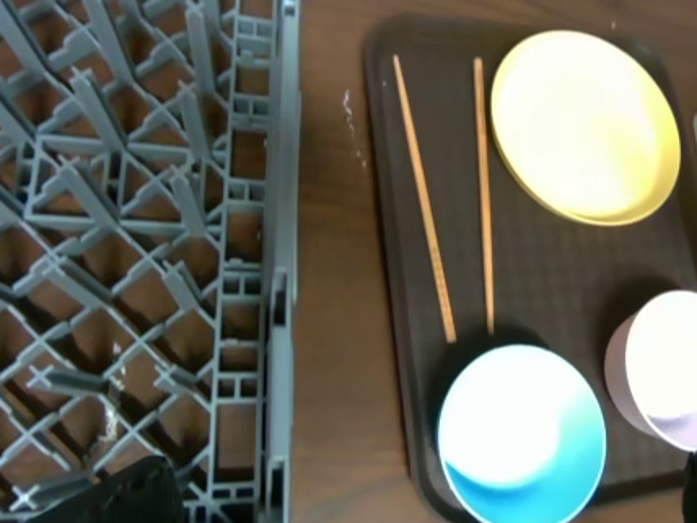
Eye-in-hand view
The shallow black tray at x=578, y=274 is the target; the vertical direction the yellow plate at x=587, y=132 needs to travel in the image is down.
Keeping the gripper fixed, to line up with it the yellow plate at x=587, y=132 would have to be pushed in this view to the left.
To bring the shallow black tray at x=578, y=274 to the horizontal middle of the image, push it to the left.
